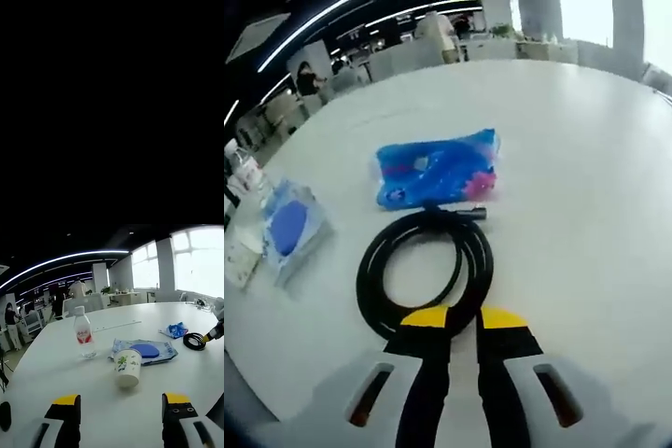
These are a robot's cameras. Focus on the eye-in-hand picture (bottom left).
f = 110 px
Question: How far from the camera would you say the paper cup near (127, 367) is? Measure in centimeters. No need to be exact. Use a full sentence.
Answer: The estimated depth of the paper cup near (127, 367) from the camera is 23cm.

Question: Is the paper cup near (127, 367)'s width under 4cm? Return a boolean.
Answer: false

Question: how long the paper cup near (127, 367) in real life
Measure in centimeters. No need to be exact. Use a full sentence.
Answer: The overall length of the paper cup near (127, 367) works out to 9cm.

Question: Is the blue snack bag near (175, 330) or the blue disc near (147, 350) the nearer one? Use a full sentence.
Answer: Of the blue snack bag near (175, 330) and the blue disc near (147, 350), the lower depth value goes to the blue disc.

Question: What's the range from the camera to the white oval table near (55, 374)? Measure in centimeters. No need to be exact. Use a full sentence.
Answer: The white oval table near (55, 374) is at a depth of 30cm.

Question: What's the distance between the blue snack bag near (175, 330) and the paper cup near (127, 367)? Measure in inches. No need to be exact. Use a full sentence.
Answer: The 3D distance between the blue snack bag near (175, 330) and the paper cup near (127, 367) comes to 14in.

